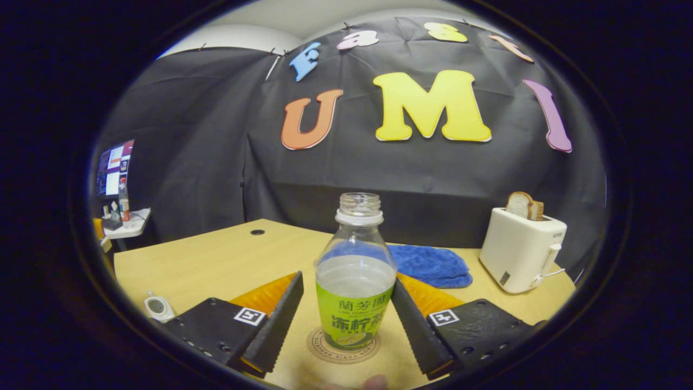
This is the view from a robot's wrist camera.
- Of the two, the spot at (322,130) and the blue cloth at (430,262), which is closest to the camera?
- Closer: the blue cloth at (430,262)
